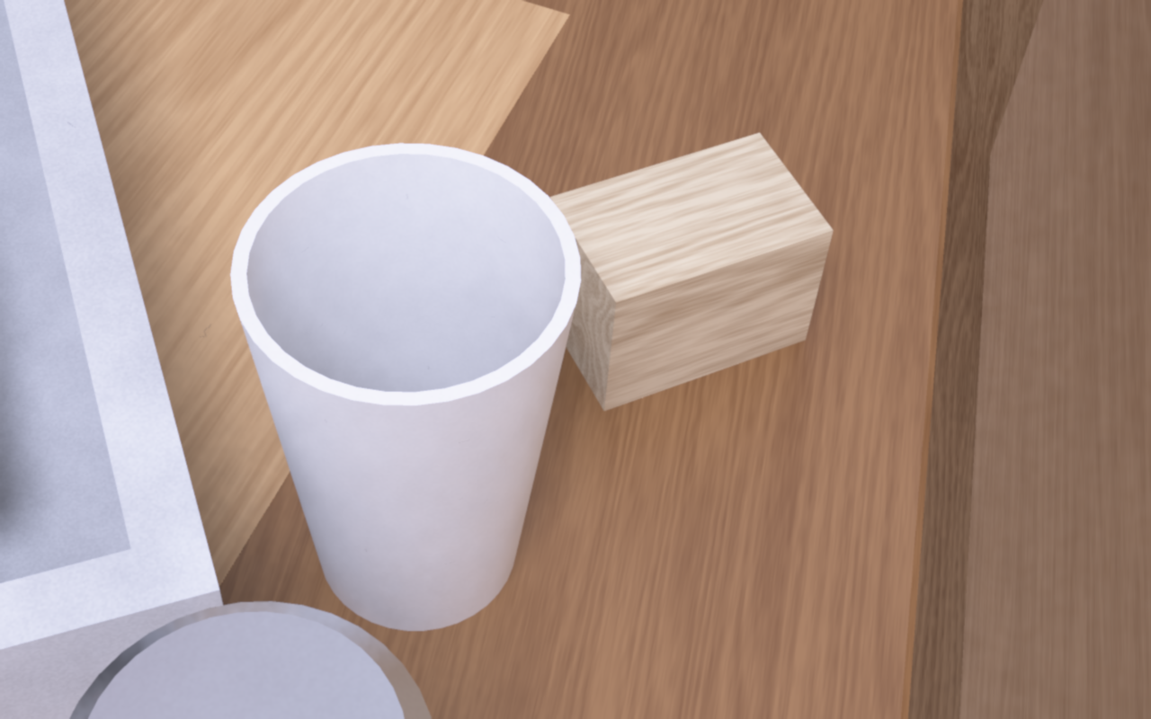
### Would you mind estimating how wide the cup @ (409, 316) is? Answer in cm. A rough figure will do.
6 centimeters

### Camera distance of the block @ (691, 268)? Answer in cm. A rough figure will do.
41 centimeters

